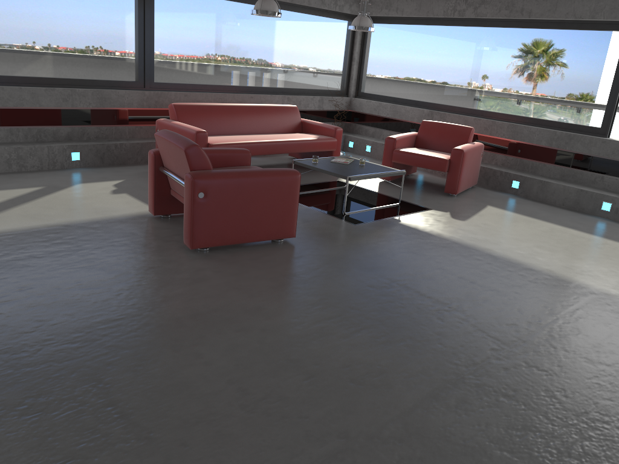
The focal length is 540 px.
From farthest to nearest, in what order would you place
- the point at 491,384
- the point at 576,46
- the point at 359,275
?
the point at 576,46 → the point at 359,275 → the point at 491,384

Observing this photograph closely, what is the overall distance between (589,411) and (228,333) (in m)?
2.04

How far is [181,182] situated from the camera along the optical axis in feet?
15.2

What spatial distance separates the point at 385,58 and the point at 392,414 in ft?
27.6

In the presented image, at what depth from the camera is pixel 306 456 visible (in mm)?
2319

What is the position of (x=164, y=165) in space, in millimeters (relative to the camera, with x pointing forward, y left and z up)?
(5059, 1366, 625)

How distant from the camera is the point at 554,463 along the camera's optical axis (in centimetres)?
242

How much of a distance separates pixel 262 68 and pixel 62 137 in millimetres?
3491

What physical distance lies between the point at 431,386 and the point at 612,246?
13.0 ft

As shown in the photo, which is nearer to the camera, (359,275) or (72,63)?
(359,275)

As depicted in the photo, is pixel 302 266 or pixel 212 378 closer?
pixel 212 378

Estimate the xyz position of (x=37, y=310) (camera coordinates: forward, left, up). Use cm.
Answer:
(331, 168, -48)

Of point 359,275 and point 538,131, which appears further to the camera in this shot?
point 538,131

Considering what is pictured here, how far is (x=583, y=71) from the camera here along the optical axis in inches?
295

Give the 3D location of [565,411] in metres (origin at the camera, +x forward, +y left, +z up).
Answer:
(2.82, -1.34, -0.94)

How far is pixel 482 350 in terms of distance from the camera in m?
3.36

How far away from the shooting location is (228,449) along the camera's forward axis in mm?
2315

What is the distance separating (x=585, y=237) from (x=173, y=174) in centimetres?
454

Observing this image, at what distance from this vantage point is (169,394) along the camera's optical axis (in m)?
2.64

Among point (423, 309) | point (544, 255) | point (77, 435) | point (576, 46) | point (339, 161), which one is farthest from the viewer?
point (576, 46)

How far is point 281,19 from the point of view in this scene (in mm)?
8985

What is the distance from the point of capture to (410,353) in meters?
3.24

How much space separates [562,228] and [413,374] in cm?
416
